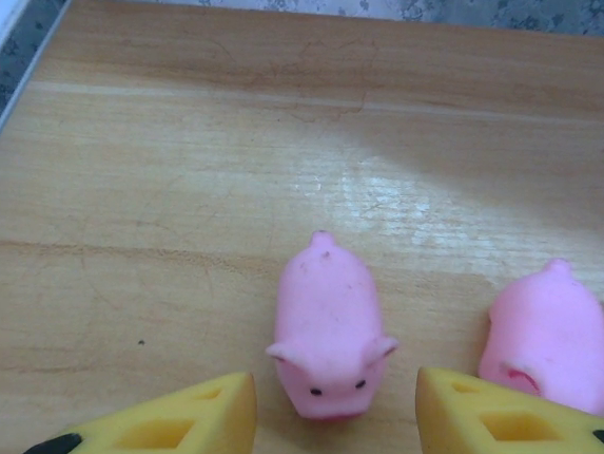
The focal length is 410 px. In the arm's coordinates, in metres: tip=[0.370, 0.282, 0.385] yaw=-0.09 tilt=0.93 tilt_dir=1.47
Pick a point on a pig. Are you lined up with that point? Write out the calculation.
Pig: at (328, 321)
Where the gripper would land if it went straight down: (335, 391)
Error right in the image ≈ -0.002 m
Error up in the image ≈ 0.017 m
Image right, in the arm's axes = (cos(yaw), sin(yaw)) = (cos(-0.09), sin(-0.09)) = (0.996, -0.090)
Image up, in the arm's axes = (-sin(yaw), cos(yaw)) = (0.090, 0.996)
Move = error right · image right + error up · image up = -0.002 · (0.996, -0.090) + 0.017 · (0.090, 0.996) = (0.000, 0.017) m
Target = tip + move = (0.370, 0.282) + (0.000, 0.017) = (0.370, 0.299) m
Length of the move = √(0.000² + 0.017²) = 0.017 m
Lined up (within 0.02 m)? 0.017 < 0.02, so yes
